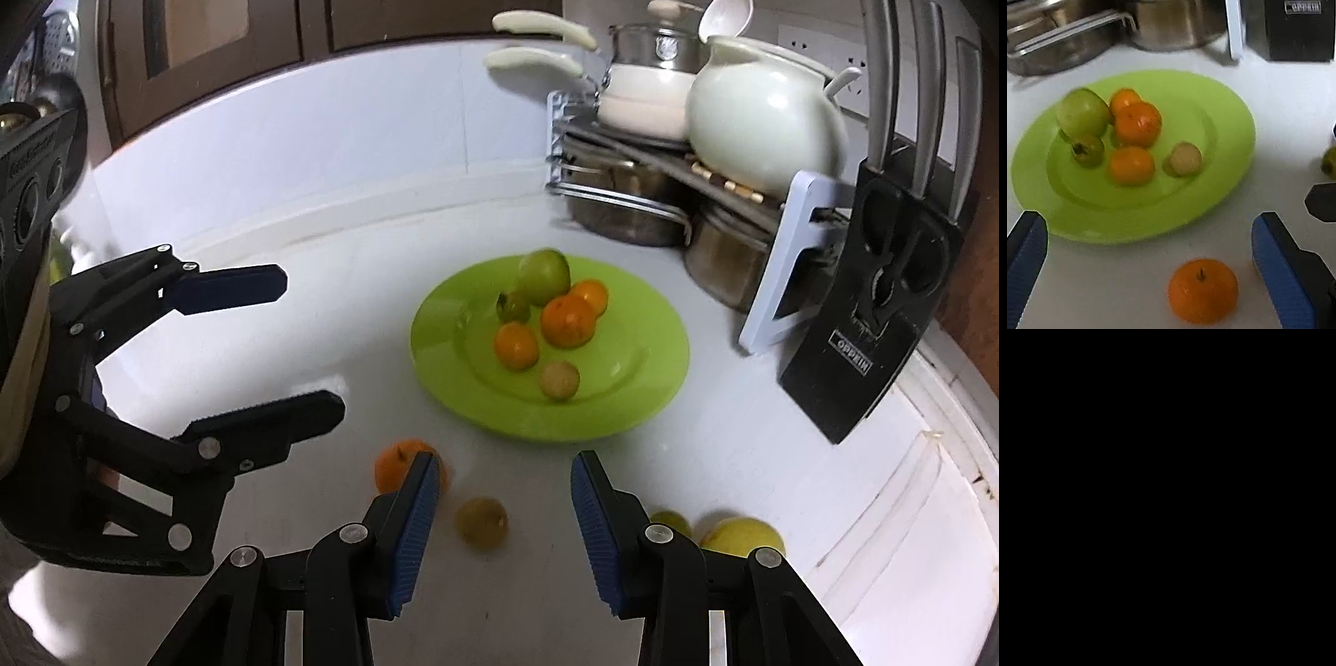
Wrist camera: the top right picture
Q1. Estimate the pale round fruit at (x=1184, y=159)'s real width, not how big it looks in the image. (in m) Answer in a sentence.
A1. The width across the pale round fruit at (x=1184, y=159) works out to 0.029 meters.

Q2. Which is the more distant of the loose orange at (x=1203, y=291) and the green plate at (x=1212, y=195)? Answer in a sentence.
A2. Between the loose orange at (x=1203, y=291) and the green plate at (x=1212, y=195), the more distant from the lens is the green plate.

Q3. Work out how far the green apple at (x=1083, y=111) is from the camera's viewpoint. (in m) Answer in a sentence.
A3. The estimated depth of the green apple at (x=1083, y=111) from the camera is 0.323 meters.

Q4. So how far is the green apple at (x=1083, y=111) from the pale round fruit at (x=1184, y=159)? (in m) Answer in a sentence.
A4. From the green apple at (x=1083, y=111) to the pale round fruit at (x=1184, y=159) it is 0.107 meters.

